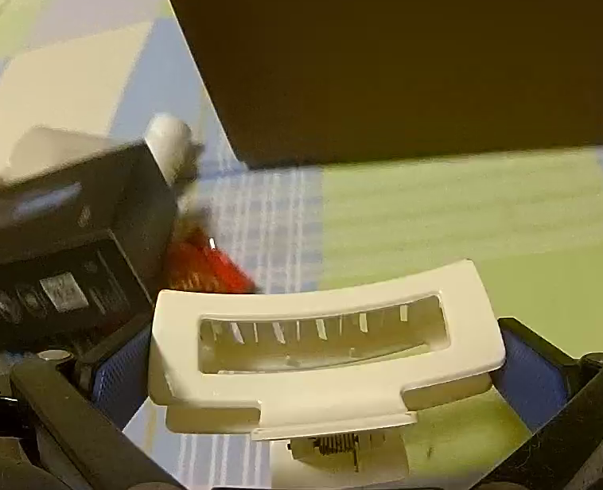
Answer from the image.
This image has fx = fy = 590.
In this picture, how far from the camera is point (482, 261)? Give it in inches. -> 10.5 in.
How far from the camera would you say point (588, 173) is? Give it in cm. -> Approximately 28.0 cm.
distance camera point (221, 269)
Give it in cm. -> Maybe 28.5 cm.
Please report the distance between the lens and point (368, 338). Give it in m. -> The camera is 0.131 m from point (368, 338).
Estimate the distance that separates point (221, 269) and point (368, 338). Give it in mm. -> They're about 163 mm apart.
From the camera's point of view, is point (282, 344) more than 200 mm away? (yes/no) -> no
